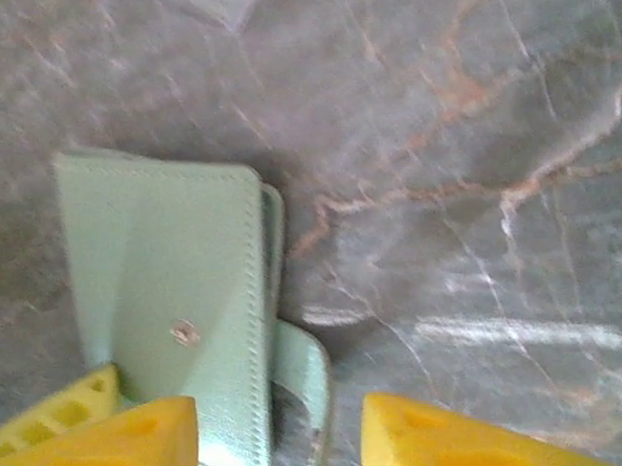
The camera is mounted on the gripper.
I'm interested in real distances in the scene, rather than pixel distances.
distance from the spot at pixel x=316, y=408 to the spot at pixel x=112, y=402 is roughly 6.6 centimetres
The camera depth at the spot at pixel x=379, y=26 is 13.3 centimetres.
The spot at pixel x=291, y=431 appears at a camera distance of 18.2 centimetres.
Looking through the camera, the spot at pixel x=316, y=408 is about 17.0 centimetres away.
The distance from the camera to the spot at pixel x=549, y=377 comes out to 14.2 centimetres.
